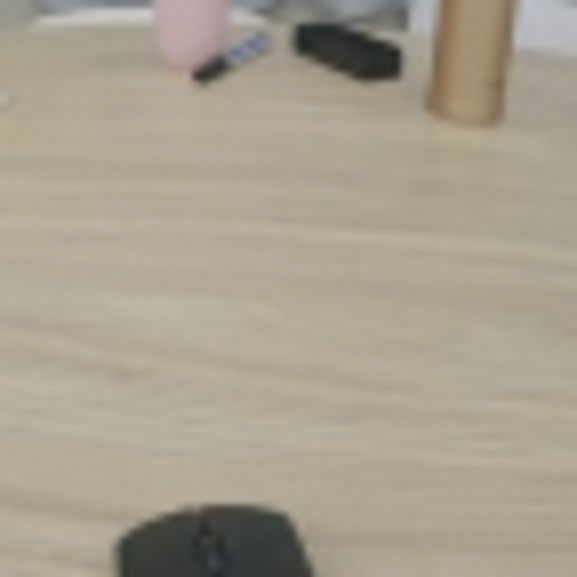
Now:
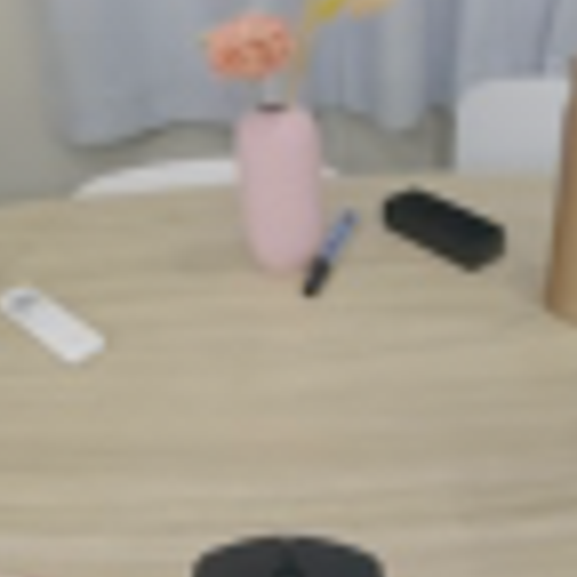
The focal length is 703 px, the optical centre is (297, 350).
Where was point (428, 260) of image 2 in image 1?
[328, 74]
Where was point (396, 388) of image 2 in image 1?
[253, 139]
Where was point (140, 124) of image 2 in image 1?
out of view
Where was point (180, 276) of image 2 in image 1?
[91, 68]
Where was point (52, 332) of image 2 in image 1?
out of view
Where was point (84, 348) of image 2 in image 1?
out of view
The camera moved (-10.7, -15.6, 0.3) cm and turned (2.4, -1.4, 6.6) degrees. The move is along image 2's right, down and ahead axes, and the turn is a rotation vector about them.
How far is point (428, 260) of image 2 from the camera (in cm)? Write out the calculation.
Same point in image 1: (328, 74)
Lens distortion: too large to triangulate
Estimated depth ≈ 64.2 cm
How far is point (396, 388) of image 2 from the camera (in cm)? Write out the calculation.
Same point in image 1: (253, 139)
Lens distortion: too large to triangulate
Estimated depth ≈ 50.0 cm
